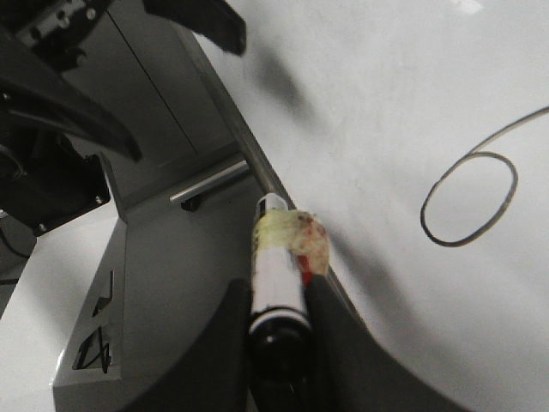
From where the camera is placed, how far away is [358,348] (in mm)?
78

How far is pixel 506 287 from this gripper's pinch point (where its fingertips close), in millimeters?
128

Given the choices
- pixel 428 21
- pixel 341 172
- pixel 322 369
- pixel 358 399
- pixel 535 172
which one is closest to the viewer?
pixel 358 399

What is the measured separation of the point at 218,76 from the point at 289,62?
11.0cm

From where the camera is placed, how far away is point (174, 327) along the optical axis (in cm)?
127.2

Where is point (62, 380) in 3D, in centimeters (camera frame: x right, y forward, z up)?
(-26.1, 51.2, -22.2)

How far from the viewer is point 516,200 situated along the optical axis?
0.617 feet

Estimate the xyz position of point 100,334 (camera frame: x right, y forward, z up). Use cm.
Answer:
(-23.0, 54.9, -17.8)

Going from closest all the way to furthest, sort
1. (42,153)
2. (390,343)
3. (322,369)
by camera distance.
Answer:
(322,369) < (390,343) < (42,153)

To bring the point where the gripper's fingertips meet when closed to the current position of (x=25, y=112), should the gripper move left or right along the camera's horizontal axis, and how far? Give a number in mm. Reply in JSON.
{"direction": "left", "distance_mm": 107}

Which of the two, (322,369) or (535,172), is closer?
(322,369)

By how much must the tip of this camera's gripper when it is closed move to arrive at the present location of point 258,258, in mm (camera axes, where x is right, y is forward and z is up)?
(-6, 5, 14)

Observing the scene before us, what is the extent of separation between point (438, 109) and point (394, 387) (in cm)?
18.3

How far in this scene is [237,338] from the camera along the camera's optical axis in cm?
8.3

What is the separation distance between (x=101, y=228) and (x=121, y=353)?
0.660 feet

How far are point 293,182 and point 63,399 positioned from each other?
1.386 feet

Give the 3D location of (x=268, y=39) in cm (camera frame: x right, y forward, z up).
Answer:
(-0.8, 35.2, 13.1)

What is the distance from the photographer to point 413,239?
9.16 inches

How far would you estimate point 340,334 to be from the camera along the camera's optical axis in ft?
0.272

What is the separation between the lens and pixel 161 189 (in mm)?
1530

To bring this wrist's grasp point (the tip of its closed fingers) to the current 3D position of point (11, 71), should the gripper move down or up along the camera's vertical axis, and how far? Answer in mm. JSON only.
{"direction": "up", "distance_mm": 79}

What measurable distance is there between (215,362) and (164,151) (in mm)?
1377

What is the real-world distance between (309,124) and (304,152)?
2.0cm

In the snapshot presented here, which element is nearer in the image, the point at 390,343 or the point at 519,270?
the point at 519,270

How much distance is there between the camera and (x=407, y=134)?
0.772 ft

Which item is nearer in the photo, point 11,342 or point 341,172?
point 341,172

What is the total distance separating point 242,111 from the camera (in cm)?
37.9
